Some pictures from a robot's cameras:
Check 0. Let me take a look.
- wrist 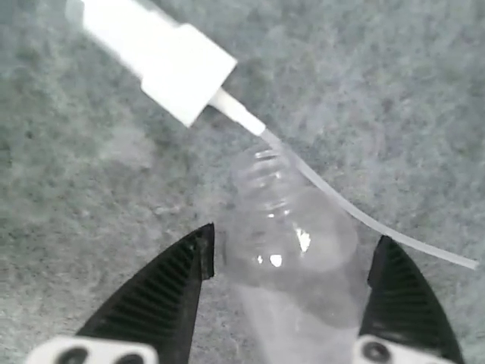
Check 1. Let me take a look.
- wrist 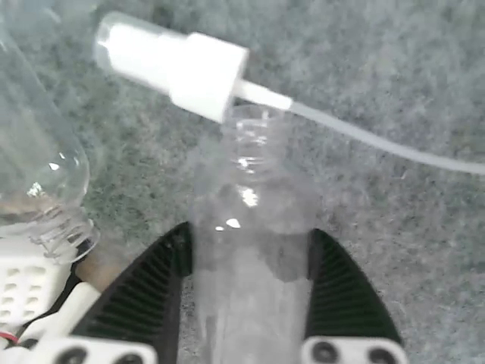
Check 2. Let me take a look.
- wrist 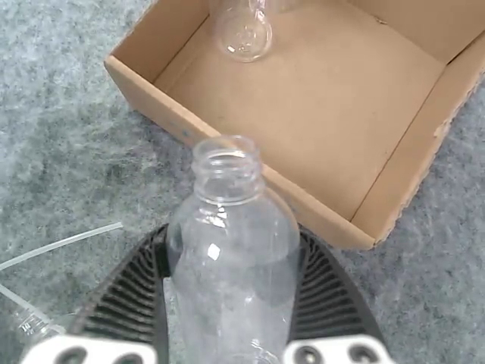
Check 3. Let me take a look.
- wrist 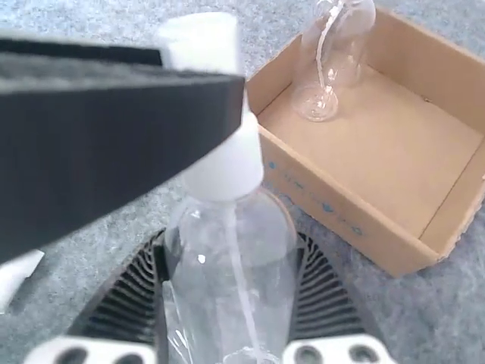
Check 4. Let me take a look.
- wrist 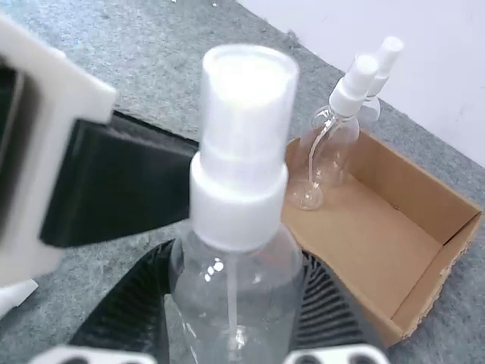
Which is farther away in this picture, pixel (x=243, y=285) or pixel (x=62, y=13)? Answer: pixel (x=62, y=13)
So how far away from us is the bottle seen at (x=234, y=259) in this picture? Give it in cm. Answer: 9.8 centimetres
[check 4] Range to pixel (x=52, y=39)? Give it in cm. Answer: 43.1 centimetres
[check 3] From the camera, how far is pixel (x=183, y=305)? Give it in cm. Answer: 11.5 centimetres
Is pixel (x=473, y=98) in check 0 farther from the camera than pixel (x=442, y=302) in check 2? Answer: nope
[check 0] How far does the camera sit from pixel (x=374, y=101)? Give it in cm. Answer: 10.8 centimetres
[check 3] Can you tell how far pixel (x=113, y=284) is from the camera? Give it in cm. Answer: 9.8 centimetres
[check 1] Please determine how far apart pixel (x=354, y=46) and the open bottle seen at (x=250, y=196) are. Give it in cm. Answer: 5.9 centimetres
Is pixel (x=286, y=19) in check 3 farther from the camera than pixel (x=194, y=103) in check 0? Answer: yep
